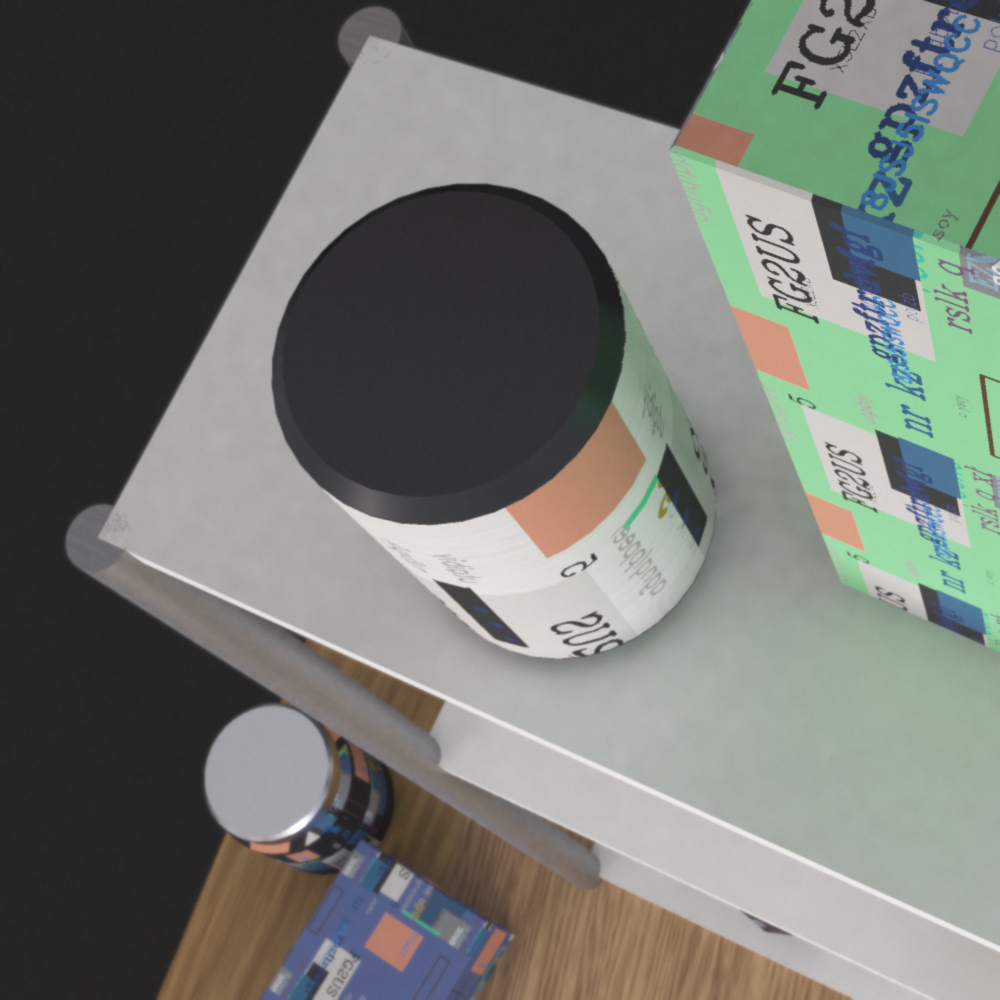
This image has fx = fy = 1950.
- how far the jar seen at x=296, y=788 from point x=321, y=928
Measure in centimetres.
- around 8.0 centimetres
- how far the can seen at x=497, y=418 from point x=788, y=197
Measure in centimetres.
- around 11.9 centimetres
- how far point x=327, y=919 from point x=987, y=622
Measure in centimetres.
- around 64.5 centimetres
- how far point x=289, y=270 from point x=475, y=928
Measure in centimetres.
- around 53.4 centimetres
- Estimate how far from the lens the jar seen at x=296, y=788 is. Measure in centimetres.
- around 98.6 centimetres
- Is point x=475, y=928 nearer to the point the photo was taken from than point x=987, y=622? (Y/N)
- N
